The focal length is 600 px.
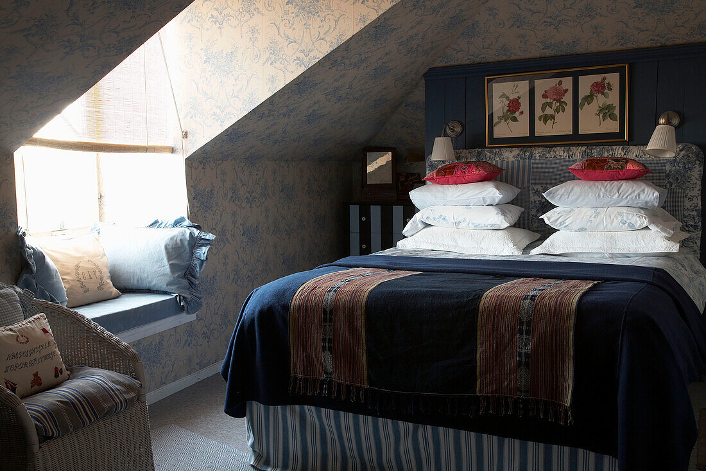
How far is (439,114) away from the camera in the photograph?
4152 mm

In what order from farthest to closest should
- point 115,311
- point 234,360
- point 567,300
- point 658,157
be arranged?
point 658,157, point 115,311, point 234,360, point 567,300

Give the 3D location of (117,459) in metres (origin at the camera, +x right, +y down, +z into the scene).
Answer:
(-0.82, 0.78, 2.08)

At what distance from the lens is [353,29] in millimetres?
3025

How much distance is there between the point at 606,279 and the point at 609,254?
0.83 m

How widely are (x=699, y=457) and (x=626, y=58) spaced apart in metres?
2.29

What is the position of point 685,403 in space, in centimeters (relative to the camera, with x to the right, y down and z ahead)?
(98, 49, 176)

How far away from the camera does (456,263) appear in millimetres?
2764

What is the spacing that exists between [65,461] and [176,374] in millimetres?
1509

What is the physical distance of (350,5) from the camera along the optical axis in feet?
9.89

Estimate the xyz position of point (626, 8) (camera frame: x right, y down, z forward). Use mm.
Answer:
(1534, -1273, 3350)

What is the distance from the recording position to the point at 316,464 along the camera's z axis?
2.35m

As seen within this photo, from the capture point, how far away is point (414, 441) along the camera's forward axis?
2.18 meters

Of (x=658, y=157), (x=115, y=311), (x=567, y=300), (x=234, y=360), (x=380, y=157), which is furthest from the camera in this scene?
(x=380, y=157)

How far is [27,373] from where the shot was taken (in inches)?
77.6

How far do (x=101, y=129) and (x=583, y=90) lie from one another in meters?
2.83

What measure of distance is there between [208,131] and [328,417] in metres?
1.84

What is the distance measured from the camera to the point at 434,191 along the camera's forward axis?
3689 millimetres

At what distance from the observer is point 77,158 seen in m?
3.15

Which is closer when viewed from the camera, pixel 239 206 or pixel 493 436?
pixel 493 436

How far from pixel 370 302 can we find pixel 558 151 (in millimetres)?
2155

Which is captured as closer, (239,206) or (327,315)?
(327,315)
